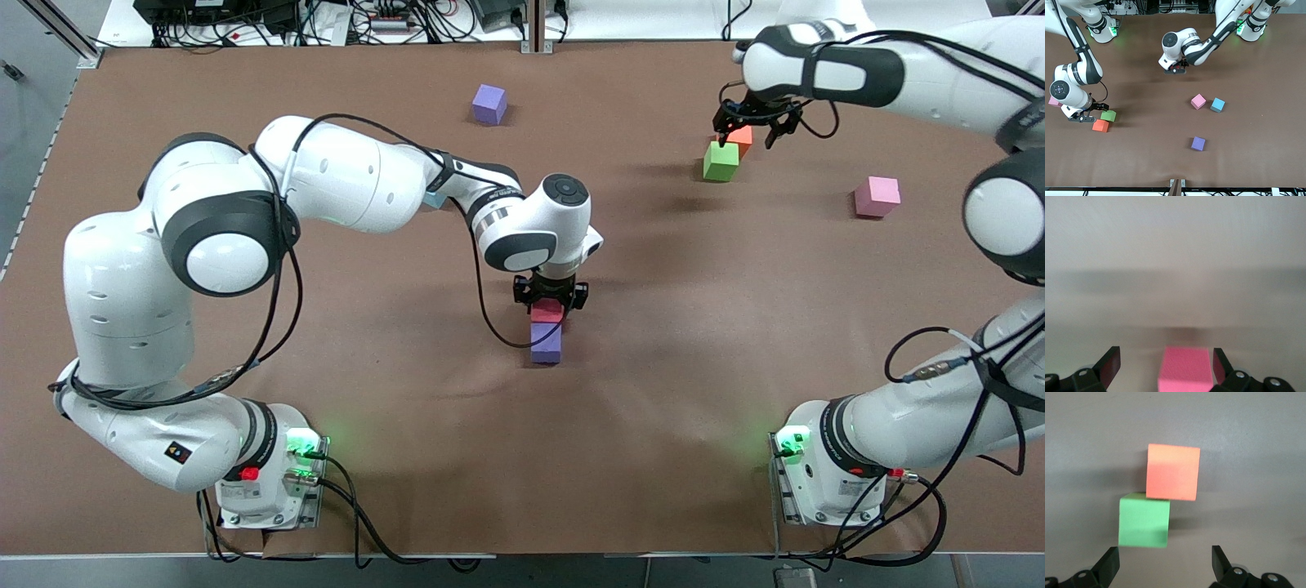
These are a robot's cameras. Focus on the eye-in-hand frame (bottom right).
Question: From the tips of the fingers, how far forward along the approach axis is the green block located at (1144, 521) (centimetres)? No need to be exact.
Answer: 3 centimetres.

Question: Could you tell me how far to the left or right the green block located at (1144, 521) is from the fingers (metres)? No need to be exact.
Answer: Left 0.03 metres.

